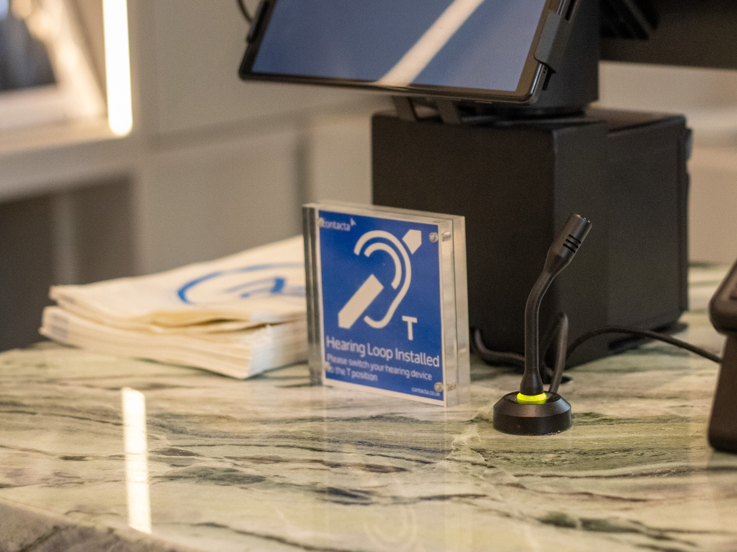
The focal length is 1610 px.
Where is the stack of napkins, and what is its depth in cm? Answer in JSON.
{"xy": [194, 312], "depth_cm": 117.2}
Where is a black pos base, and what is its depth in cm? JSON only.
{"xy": [537, 206], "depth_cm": 107.8}
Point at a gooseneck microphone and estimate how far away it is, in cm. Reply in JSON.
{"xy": [531, 391], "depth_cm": 101.9}
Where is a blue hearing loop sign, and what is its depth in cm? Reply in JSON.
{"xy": [386, 301], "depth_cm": 107.1}
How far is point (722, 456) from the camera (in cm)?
96.2
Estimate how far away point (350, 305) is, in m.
1.091
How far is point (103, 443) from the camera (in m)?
1.020
